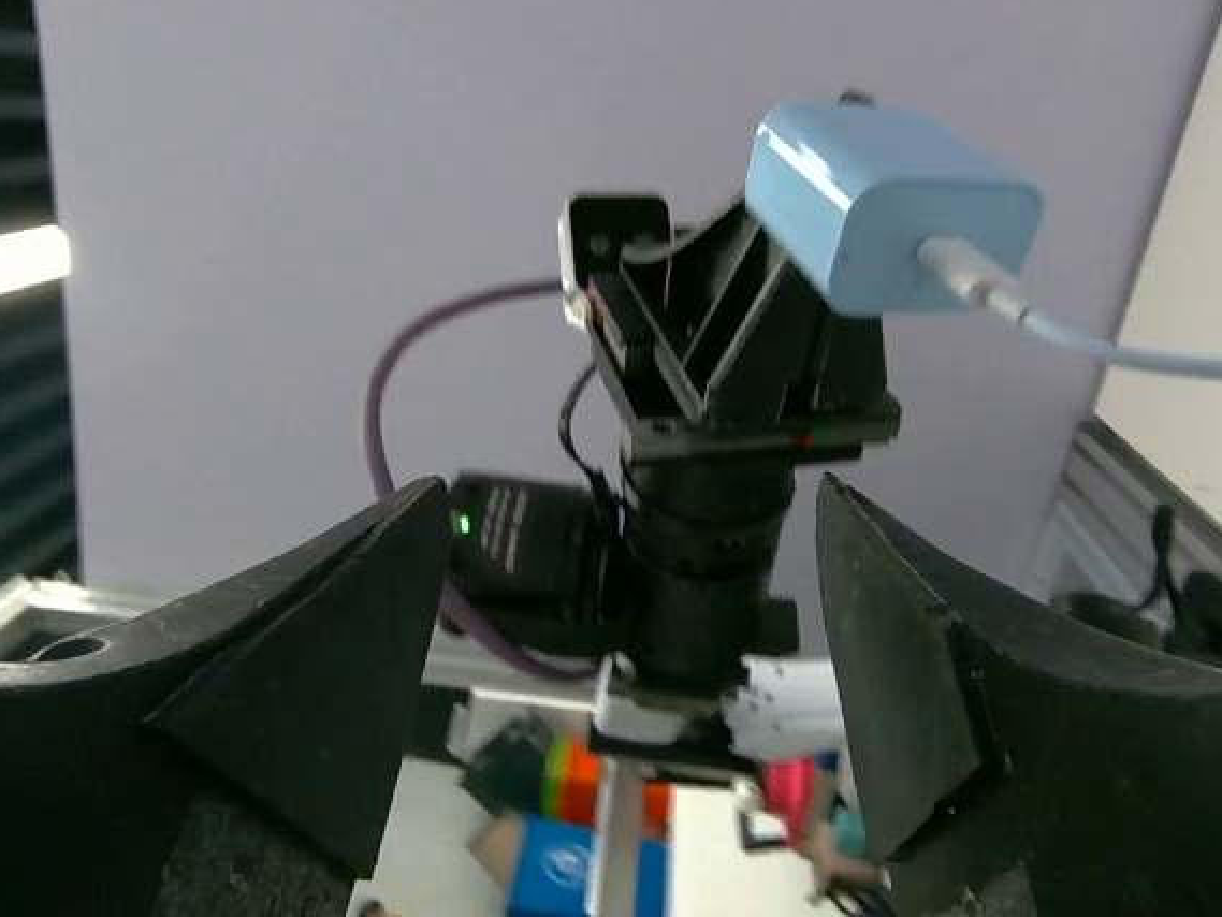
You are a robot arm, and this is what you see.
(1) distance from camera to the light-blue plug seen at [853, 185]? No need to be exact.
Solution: 14 cm
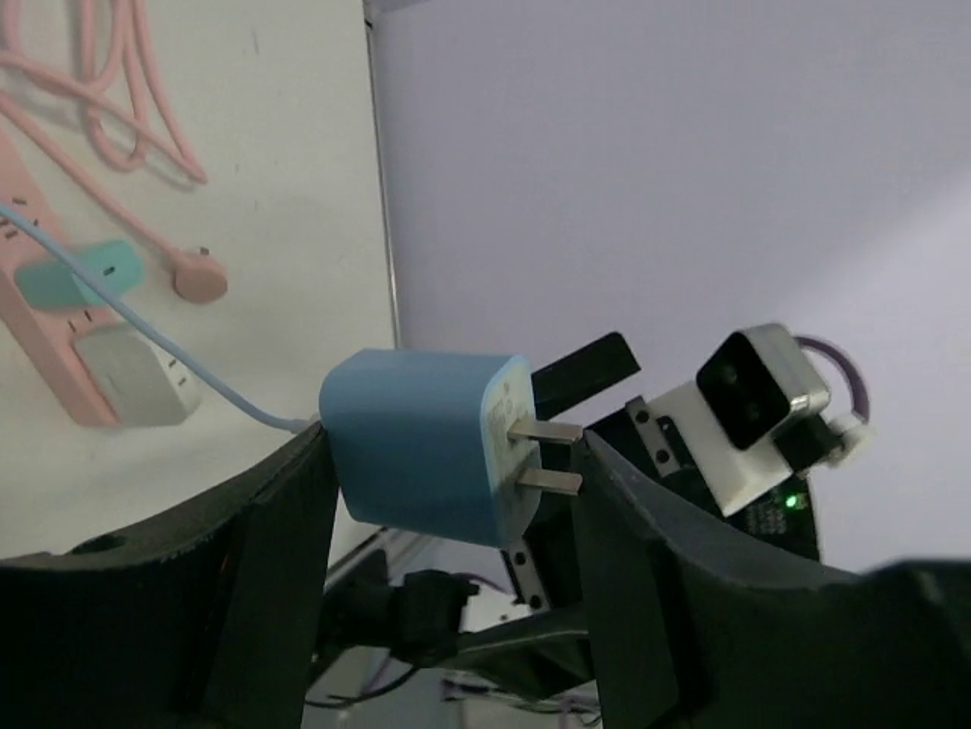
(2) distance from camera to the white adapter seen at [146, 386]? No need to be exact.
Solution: 34 cm
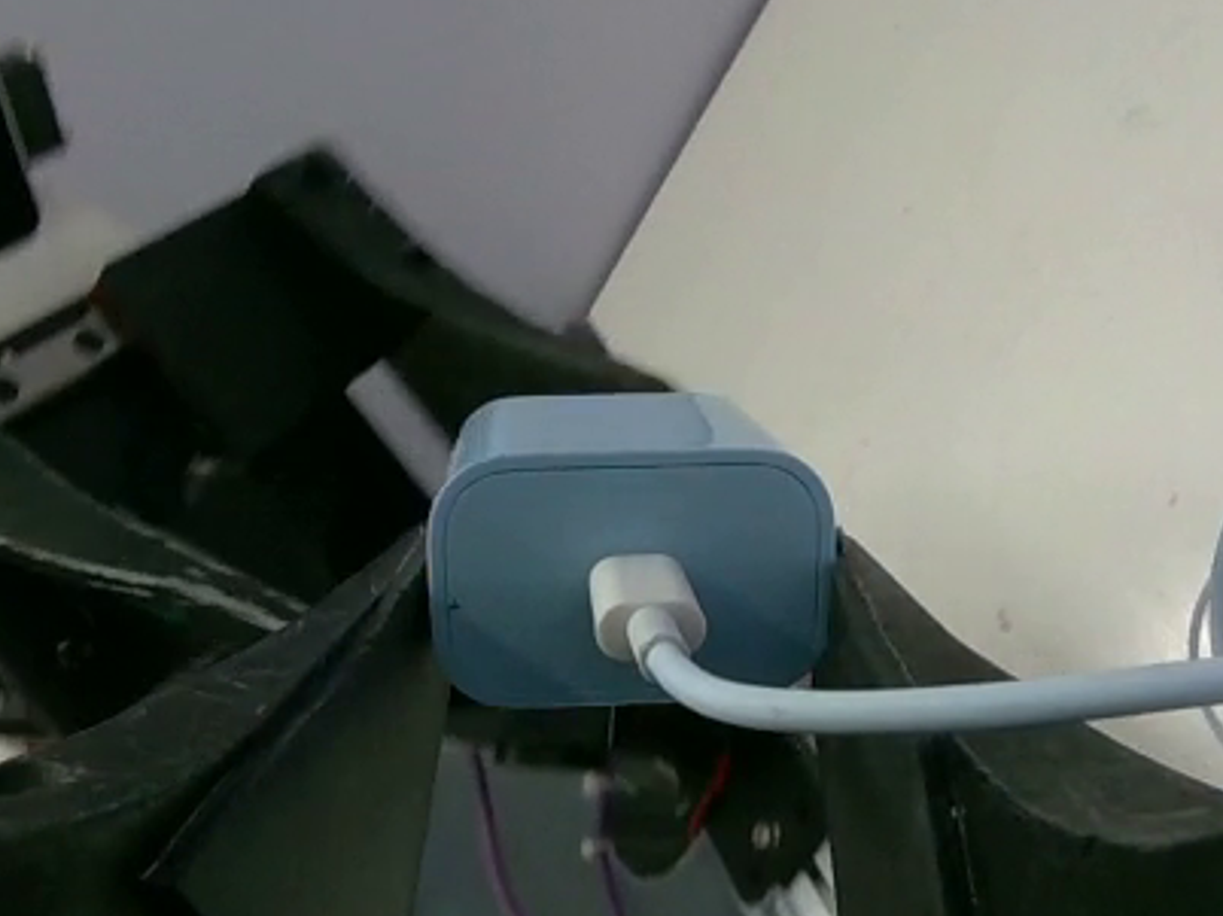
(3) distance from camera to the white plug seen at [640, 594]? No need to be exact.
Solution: 12 cm
